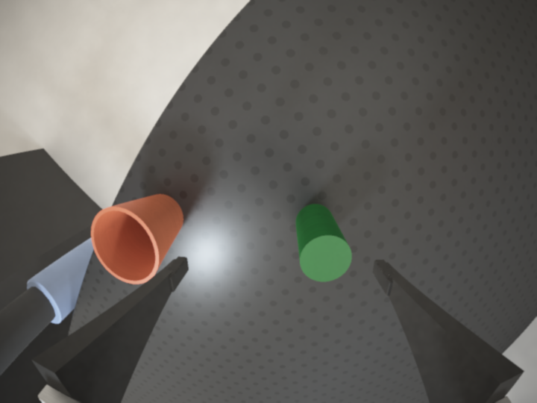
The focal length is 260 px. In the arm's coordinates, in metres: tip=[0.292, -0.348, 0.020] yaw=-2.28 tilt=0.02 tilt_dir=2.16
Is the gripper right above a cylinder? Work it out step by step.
Cylinder: pixel (321, 244)
Where the gripper would land: (282, 207)
Error right in the image ≈ 0.026 m
Error up in the image ≈ -0.003 m
Image right, in the arm's axes = (cos(yaw), sin(yaw)) = (cos(-2.28), sin(-2.28)) = (-0.651, -0.759)
Image up, in the arm's axes = (-sin(yaw), cos(yaw)) = (0.759, -0.651)
Move = error right · image right + error up · image up = 0.026 · (-0.651, -0.759) + (-0.003) · (0.759, -0.651) = (-0.019, -0.018) m
New position = tip + move = (0.292, -0.348) + (-0.019, -0.018) = (0.273, -0.366) m
Length of the move = √((-0.019)² + (-0.018)²) = 0.026 m
Lined up (within 0.02 m)? 0.026 ≥ 0.02, so no
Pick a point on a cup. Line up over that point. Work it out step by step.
Cup: pixel (132, 240)
Where the gripper would land: (282, 207)
Error right in the image ≈ -0.142 m
Error up in the image ≈ -0.025 m
Image right, in the arm's axes = (cos(yaw), sin(yaw)) = (cos(-2.28), sin(-2.28)) = (-0.651, -0.759)
Image up, in the arm's axes = (-sin(yaw), cos(yaw)) = (0.759, -0.651)
Move = error right · image right + error up · image up = -0.142 · (-0.651, -0.759) + (-0.025) · (0.759, -0.651) = (0.073, 0.124) m
New position = tip + move = (0.292, -0.348) + (0.073, 0.124) = (0.365, -0.224) m
Length of the move = √(0.073² + 0.124²) = 0.144 m
Lined up already (within 0.02 m)? 0.144 ≥ 0.02, so no
